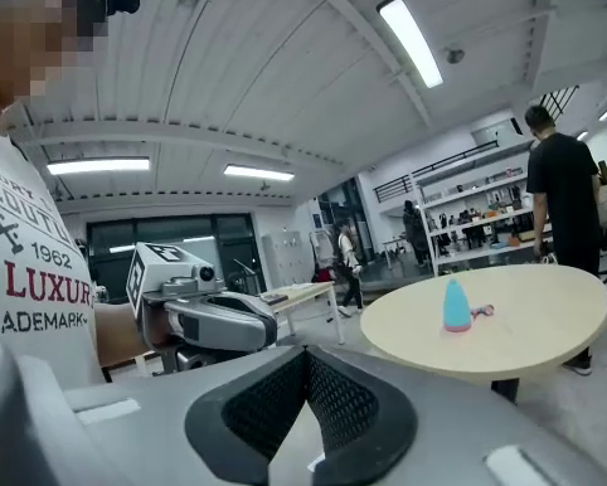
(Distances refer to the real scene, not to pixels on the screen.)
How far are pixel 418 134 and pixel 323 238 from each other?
3522 mm

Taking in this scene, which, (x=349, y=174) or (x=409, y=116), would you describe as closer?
(x=409, y=116)

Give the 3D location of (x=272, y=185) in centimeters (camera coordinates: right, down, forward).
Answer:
(-69.7, -129.7, 418.9)

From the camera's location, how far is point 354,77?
5.628 feet

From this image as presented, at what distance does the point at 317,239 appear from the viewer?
5.360 meters

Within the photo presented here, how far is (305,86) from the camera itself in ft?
5.800

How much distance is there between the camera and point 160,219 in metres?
3.396

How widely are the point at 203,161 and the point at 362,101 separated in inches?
95.68

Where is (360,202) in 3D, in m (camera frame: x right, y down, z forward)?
(2.036, -1.468, 6.554)

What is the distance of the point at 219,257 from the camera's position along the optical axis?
161.34 inches

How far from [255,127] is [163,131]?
112.0cm

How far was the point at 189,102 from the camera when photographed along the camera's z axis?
1562 mm

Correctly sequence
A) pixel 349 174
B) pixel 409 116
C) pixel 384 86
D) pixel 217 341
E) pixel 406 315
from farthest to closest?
pixel 349 174 → pixel 409 116 → pixel 384 86 → pixel 406 315 → pixel 217 341

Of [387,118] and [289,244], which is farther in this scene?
[289,244]

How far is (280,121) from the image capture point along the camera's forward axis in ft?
7.430

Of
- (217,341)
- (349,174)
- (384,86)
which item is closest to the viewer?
(217,341)

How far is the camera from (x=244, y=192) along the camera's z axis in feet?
13.592

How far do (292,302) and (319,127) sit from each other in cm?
241.8

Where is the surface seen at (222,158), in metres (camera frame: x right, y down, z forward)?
(-1.258, -1.326, 2.707)

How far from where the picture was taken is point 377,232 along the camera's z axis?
20.708 feet

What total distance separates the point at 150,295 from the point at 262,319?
0.112 metres

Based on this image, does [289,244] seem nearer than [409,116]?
No

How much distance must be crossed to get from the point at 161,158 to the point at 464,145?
8031 millimetres
